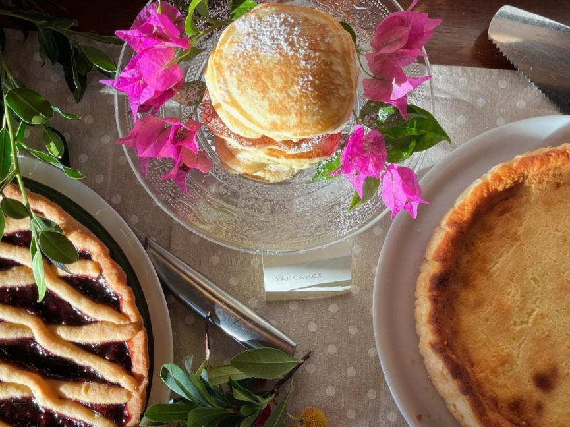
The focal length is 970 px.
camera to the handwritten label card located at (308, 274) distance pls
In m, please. 0.804 metres
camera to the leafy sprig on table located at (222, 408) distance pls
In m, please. 0.739 metres
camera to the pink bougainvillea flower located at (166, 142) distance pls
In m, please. 0.669 metres
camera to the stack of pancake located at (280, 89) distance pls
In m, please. 0.660 metres
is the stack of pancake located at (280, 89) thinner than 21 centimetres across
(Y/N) Y
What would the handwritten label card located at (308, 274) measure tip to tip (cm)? 7.3 centimetres
